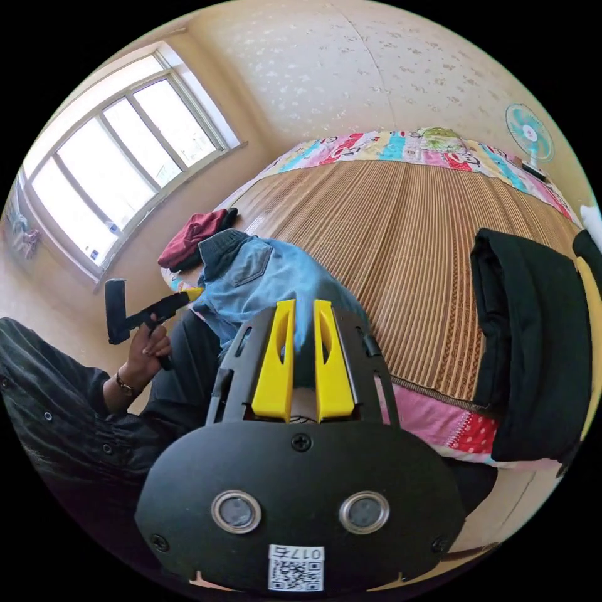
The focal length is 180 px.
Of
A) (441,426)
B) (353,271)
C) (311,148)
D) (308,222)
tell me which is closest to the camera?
(441,426)

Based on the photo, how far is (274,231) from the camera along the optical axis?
56.5 cm

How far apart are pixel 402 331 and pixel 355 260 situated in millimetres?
187

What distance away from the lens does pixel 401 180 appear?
0.476 metres

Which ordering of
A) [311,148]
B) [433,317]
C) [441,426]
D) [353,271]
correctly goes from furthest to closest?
[311,148], [353,271], [433,317], [441,426]

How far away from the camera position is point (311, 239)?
0.472 meters

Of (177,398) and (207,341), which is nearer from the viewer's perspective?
(177,398)

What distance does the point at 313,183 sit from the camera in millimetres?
678

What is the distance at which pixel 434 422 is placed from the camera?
0.172m

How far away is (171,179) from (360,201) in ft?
6.174

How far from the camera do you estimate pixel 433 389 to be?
0.198 metres

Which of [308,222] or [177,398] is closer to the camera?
[177,398]

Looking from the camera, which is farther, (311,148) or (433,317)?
(311,148)

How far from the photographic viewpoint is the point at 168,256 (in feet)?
2.122

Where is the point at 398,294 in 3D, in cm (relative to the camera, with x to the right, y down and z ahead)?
(17.8, -2.4, 29.6)

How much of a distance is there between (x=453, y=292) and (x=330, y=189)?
57.8cm

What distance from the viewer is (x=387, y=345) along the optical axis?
0.260m

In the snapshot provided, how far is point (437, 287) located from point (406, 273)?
0.068 m

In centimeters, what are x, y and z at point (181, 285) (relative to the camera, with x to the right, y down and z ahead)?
(-52.1, -9.3, 65.3)

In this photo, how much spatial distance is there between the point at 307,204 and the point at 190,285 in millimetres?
545

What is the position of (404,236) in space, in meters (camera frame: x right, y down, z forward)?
(0.243, -0.167, 0.358)

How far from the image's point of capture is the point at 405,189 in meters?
0.454

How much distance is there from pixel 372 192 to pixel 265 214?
16.84 inches
